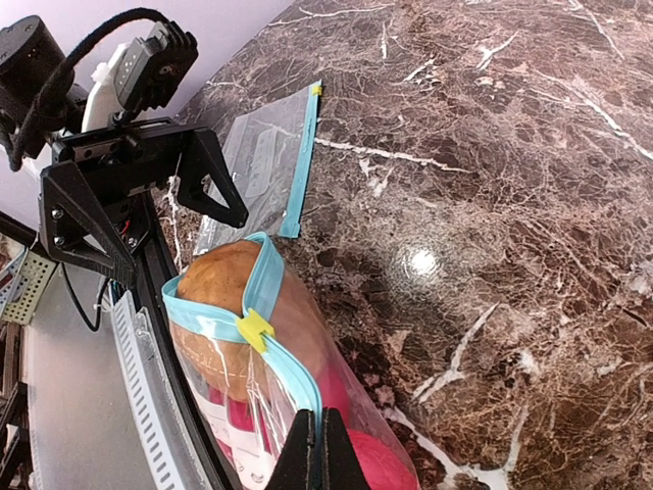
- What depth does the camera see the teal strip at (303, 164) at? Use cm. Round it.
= 32
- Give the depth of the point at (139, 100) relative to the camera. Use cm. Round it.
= 18
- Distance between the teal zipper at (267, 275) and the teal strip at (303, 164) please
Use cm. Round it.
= 20
